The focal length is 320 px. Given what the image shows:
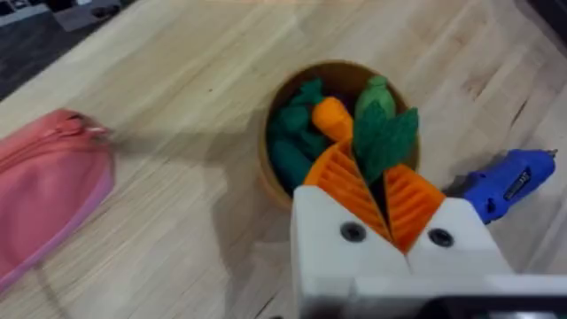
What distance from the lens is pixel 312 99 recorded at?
29.3cm

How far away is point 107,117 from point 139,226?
0.119 metres

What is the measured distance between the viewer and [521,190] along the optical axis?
1.234 feet

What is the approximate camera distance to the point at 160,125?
13.61 inches

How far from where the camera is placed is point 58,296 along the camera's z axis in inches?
11.29

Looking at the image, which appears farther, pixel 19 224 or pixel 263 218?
pixel 263 218

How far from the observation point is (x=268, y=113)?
0.277 meters

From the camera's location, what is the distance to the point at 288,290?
32.9 cm

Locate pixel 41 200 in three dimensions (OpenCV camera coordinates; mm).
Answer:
(-182, 29, 245)

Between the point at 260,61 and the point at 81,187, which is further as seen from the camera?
the point at 260,61

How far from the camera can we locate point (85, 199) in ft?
0.927

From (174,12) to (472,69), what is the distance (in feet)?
1.341

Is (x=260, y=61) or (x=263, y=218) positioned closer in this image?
(x=263, y=218)

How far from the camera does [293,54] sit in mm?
403

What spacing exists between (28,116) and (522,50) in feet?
2.135

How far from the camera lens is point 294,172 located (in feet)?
0.895

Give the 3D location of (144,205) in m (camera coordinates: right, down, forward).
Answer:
(-0.136, 0.042, 0.322)

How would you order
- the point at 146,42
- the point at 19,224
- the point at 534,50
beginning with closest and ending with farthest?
the point at 19,224
the point at 146,42
the point at 534,50

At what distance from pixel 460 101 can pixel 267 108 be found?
0.310m

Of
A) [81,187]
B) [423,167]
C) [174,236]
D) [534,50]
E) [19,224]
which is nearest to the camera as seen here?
[19,224]

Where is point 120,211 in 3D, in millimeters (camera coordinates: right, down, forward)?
(-157, 48, 316)

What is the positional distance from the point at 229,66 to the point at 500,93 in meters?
0.382

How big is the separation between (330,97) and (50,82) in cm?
28.8
